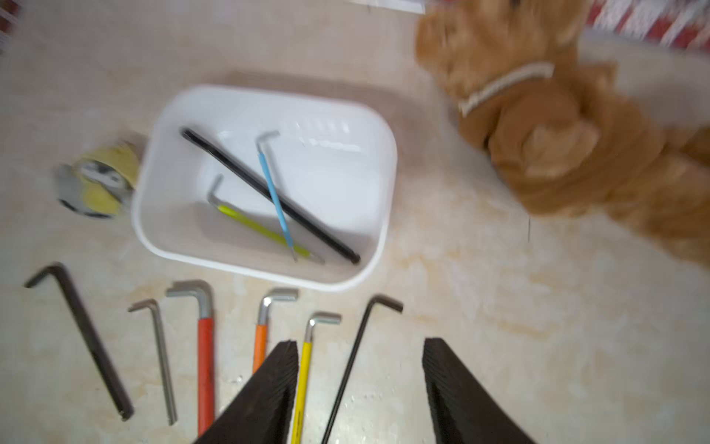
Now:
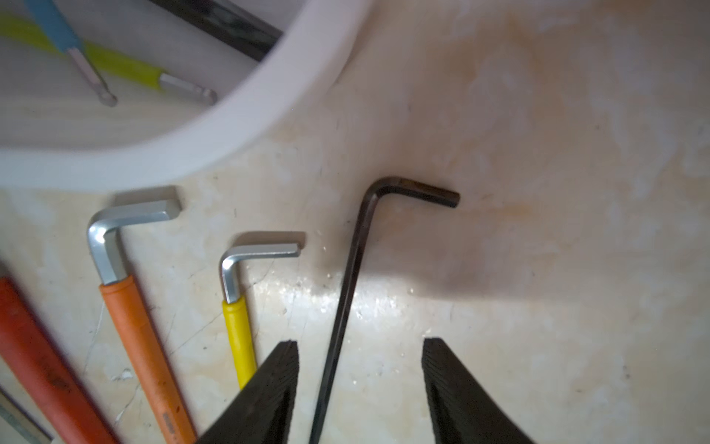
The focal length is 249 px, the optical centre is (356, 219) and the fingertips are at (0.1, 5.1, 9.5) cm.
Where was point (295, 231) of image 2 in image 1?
[338, 313]
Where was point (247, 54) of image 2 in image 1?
[343, 256]
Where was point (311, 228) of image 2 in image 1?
[345, 313]
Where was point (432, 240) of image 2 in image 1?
[393, 326]
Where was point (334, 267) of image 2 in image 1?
[352, 333]
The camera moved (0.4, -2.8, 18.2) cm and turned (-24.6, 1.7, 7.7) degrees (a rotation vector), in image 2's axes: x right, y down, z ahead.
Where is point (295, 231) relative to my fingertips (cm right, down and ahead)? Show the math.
Match in image 1: (338, 313)
Lens distortion: small, but non-square pixels can throw off triangulation
Depth by eye ≈ 11.0 cm
Right of the camera = (x - centre x) × depth / focal length = (295 - 356) × 11.0 / 249 = -2.7 cm
Down from the camera = (y - centre y) × depth / focal length = (231 - 219) × 11.0 / 249 = 0.5 cm
Offset = (right, down, depth) - fingertips = (-2.7, 0.5, 11.0) - (0.1, 5.1, 9.5) = (-2.8, -4.6, 1.5) cm
If I closed now, would that point be between the fingertips? no
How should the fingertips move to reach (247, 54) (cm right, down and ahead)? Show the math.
Match in image 1: (343, 256)
Lens distortion: small, but non-square pixels can throw off triangulation
Depth by eye ≈ 9.2 cm
Right of the camera ≈ -4.0 cm
Down from the camera ≈ -5.6 cm
Offset = (right, down, depth) - fingertips = (-4.0, -5.6, 9.2) - (0.1, 5.1, 9.5) = (-4.1, -10.7, -0.3) cm
If I closed now, would that point be between the fingertips? no
